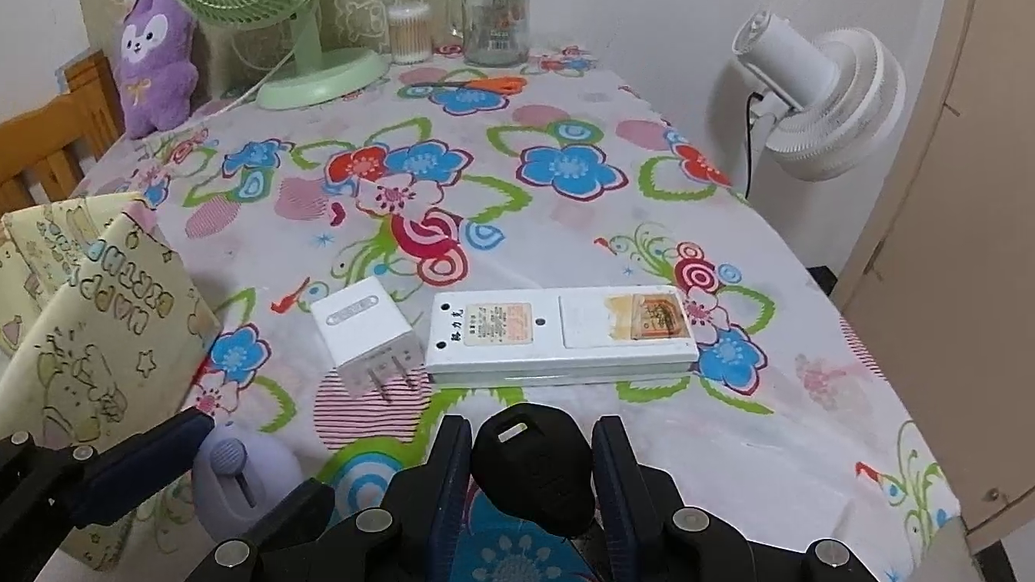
Input: If the photo is rotated 180 degrees, on which side of the purple plush at pixel column 156, row 78 does the white power strip at pixel column 540, row 334 appear, left or right?
Output: Left.
Input: Ranked by vertical place in the image, with rank 1 nearest the top edge, which of the black key fob at pixel column 532, row 459 or the white power strip at pixel column 540, row 334 has the lower-numbered rank?
Output: The white power strip.
Input: Should a planner that only sees the left half of the picture be able to grasp the purple plush at pixel column 156, row 78?
Output: Yes.
